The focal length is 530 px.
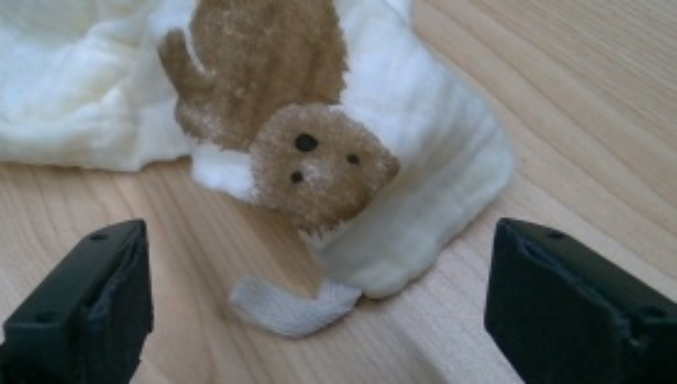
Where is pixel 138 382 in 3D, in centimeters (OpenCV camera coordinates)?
(-4.6, 4.3, 11.5)

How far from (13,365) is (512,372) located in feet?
0.337

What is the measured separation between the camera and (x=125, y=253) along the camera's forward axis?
77 millimetres

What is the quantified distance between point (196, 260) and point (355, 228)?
4.3cm

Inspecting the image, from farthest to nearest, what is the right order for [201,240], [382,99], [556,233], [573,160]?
1. [573,160]
2. [201,240]
3. [382,99]
4. [556,233]

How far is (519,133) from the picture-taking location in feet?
0.526

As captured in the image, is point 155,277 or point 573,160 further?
point 573,160

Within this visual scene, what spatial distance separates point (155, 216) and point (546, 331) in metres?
0.098

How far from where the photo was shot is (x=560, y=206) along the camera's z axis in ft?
0.485

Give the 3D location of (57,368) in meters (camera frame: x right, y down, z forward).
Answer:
(-0.032, 0.020, 0.056)

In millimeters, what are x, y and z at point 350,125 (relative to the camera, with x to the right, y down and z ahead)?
(2, -13, 111)

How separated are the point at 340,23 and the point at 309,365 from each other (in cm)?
7.6

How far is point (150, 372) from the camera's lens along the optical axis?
11.6cm

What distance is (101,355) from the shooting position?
0.061 m

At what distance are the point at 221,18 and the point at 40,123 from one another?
2.57 inches

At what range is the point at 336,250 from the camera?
0.123 metres

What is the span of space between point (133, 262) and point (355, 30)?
7.0 cm

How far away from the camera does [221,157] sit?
0.112 metres

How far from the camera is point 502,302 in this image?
3.83 inches

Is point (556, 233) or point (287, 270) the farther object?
point (287, 270)

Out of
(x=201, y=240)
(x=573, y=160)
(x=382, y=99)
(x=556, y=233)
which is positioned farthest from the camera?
(x=573, y=160)

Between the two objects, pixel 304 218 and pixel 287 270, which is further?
pixel 287 270

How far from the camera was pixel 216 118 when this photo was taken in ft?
0.369
